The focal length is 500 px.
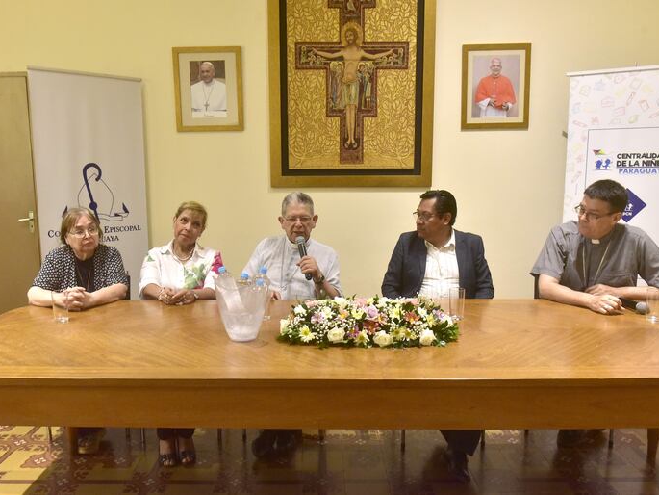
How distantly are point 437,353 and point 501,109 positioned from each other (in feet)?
8.50

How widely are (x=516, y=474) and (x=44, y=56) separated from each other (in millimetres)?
3968

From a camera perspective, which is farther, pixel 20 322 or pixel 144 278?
pixel 144 278

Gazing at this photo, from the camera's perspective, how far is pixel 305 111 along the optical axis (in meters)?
3.60

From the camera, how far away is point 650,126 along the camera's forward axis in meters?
3.21

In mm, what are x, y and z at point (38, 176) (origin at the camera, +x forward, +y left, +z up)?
(3240, 1927, 469)

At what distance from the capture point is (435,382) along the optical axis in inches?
53.4

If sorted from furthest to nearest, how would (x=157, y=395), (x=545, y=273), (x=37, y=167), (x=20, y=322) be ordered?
(x=37, y=167)
(x=545, y=273)
(x=20, y=322)
(x=157, y=395)

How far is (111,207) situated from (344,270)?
1753 mm

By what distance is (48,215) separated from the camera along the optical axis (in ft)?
10.7

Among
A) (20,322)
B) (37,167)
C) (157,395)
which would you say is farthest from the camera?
(37,167)

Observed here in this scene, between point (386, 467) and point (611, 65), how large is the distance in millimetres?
3167

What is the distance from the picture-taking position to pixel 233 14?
351 centimetres

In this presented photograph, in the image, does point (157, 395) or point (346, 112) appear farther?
point (346, 112)

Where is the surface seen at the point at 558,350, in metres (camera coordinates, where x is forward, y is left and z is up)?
(1.60, -0.73, -0.33)

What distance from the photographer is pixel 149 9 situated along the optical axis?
3.50 meters

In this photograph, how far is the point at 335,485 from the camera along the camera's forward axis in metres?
2.12

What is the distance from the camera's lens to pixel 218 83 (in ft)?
11.7

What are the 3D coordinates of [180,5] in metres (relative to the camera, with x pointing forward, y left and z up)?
(3.50, 1.06, 1.72)

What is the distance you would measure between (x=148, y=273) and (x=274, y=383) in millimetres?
1399

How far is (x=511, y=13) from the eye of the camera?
352 cm

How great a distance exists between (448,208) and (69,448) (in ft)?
7.28

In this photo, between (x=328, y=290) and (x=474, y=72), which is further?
(x=474, y=72)
